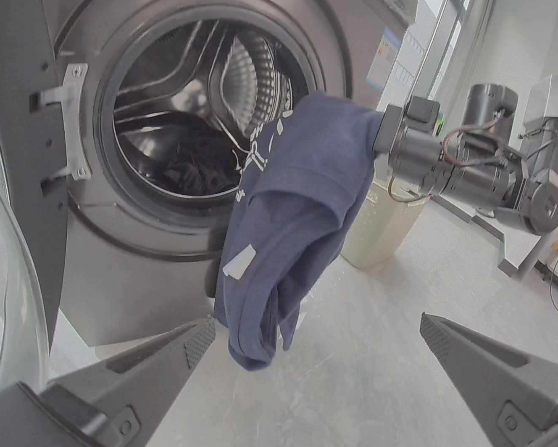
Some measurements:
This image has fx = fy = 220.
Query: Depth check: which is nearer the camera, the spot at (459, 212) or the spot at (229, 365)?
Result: spot at (229, 365)
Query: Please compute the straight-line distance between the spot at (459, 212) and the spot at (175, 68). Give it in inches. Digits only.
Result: 103.5
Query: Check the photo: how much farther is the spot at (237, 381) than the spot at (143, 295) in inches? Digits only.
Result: 2.3
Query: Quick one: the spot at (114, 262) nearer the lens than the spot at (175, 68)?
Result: yes
